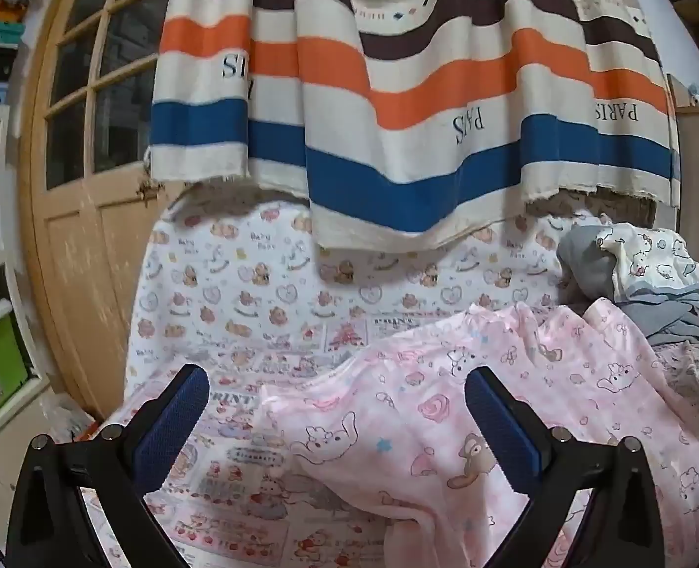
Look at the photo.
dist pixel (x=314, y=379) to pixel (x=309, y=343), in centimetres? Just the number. 6.6
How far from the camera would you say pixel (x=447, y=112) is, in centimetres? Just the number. 28.8
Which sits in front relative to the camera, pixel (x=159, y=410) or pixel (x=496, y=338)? pixel (x=159, y=410)
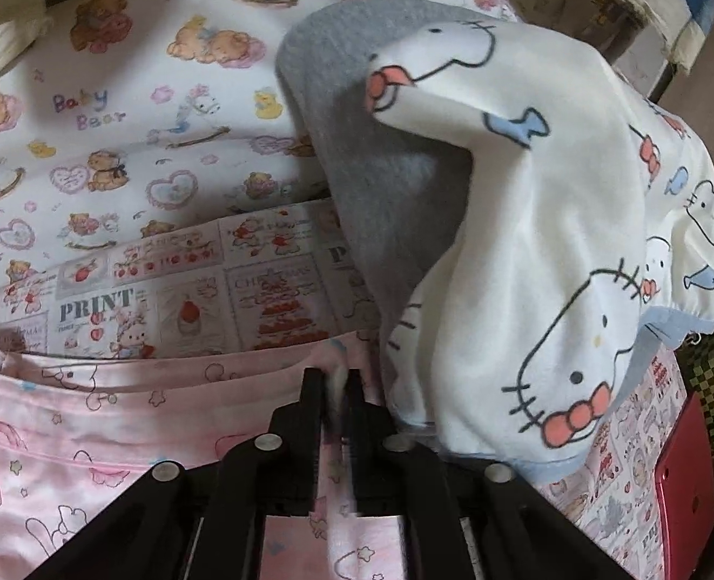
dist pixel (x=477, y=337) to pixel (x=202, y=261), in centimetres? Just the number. 16.0
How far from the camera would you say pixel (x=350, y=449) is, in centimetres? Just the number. 8.0
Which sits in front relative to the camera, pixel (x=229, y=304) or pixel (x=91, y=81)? pixel (x=91, y=81)
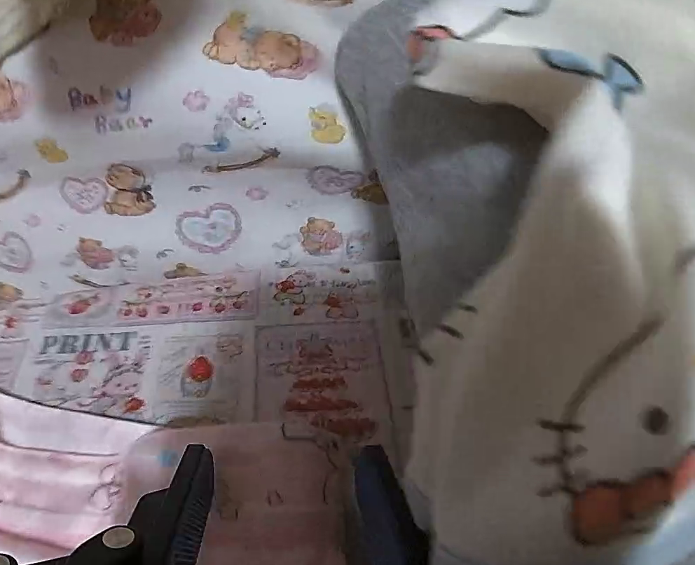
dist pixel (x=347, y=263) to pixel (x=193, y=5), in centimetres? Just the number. 14.4
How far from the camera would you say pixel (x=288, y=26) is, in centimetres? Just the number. 15.4
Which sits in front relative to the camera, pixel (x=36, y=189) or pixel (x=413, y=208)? pixel (x=413, y=208)
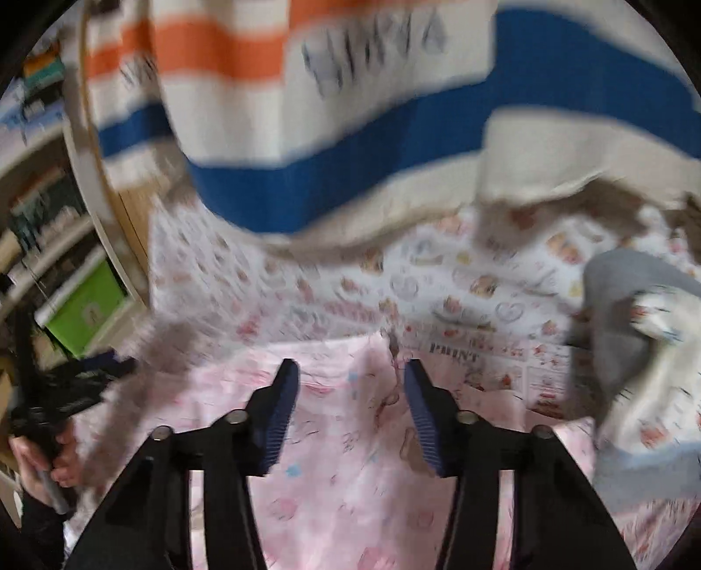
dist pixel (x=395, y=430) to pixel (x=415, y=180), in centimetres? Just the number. 20.5
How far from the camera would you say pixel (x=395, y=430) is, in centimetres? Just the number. 19.3
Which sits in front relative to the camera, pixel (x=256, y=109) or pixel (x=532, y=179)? pixel (x=532, y=179)
